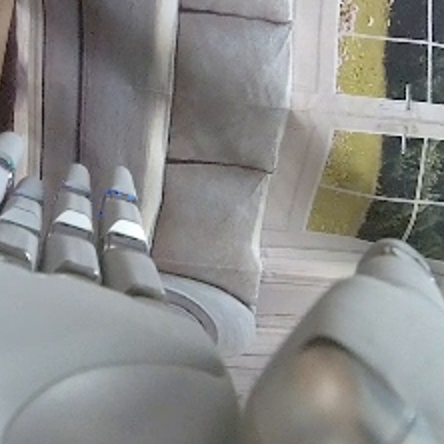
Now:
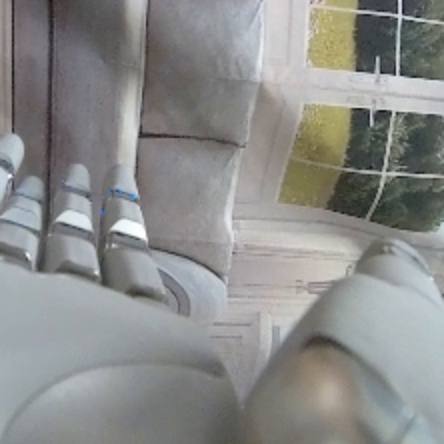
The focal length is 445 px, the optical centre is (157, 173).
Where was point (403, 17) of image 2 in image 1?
[433, 44]
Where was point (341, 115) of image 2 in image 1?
[371, 142]
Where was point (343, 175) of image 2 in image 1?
[374, 203]
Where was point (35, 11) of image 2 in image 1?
[65, 38]
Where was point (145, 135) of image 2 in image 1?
[171, 160]
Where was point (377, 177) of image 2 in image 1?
[409, 205]
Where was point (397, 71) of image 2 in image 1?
[428, 98]
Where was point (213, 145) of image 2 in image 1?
[240, 171]
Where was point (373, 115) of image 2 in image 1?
[404, 142]
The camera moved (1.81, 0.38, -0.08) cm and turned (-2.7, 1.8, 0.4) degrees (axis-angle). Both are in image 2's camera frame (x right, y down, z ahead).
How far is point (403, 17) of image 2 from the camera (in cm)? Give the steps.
Same point in image 1: (433, 44)
Lens distortion: small, but non-square pixels can throw off triangulation
Depth by eye: about 59.8 cm
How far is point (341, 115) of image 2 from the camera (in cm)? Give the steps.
Same point in image 1: (371, 142)
Lens distortion: small
With the camera's turn undone = (371, 142) rotated by (2.7, -1.8, -0.4) degrees = (355, 120)
Parallax in x = 355 - 341 = 14 px
Pixels from centre = 355 - 157 = 198 px
Depth = (focal length * move right - pixels from centre * move ahead) / parallax = (445 * 1.81 - 198 * (-0.08)) / 14 = (805.45 - (-15.84)) / 14 = 821.29 / 14 = 58.7 cm
